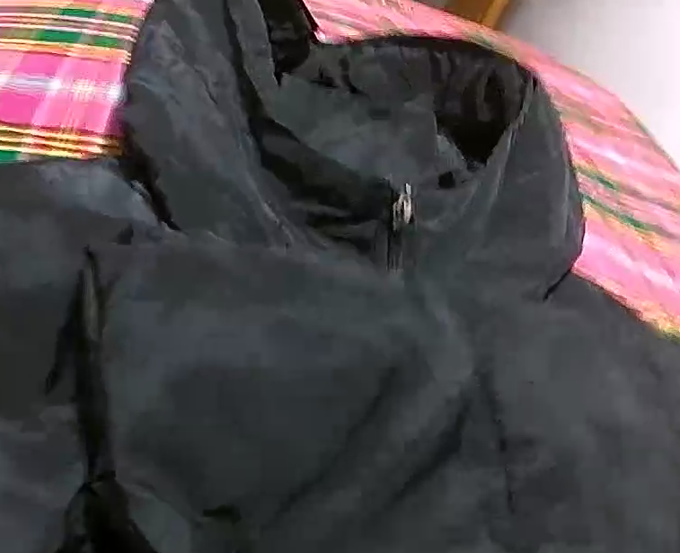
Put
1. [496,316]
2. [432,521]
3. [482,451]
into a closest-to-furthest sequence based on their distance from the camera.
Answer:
[432,521] → [482,451] → [496,316]

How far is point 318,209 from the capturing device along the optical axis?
9.40 inches

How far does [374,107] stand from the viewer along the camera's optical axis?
1.023ft

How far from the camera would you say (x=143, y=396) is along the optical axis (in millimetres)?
112

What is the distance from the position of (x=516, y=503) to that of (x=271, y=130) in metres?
0.19

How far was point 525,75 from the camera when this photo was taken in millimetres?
332

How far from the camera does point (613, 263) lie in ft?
1.54

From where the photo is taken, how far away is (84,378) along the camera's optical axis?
0.378 feet

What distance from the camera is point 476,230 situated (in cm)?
26.4

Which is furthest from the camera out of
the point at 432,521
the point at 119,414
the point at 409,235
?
the point at 409,235

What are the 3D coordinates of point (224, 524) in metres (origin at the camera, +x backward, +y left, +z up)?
(-0.108, 0.024, -0.053)

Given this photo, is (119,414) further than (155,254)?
No

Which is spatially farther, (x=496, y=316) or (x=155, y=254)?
(x=496, y=316)

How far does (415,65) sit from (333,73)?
5.8 centimetres

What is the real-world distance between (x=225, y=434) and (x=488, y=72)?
314 millimetres

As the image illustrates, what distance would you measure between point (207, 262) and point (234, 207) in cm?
7.2

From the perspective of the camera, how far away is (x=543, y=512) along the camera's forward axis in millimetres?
145

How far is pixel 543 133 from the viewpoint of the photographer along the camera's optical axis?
311 millimetres

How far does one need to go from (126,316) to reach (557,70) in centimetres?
113.4

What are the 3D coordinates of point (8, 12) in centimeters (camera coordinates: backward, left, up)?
(-40.0, 27.0, 26.5)

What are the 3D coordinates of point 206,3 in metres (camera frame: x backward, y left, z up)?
(-0.277, 0.062, 0.157)

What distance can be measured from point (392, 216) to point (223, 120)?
0.08 metres

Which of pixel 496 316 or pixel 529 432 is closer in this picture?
pixel 529 432
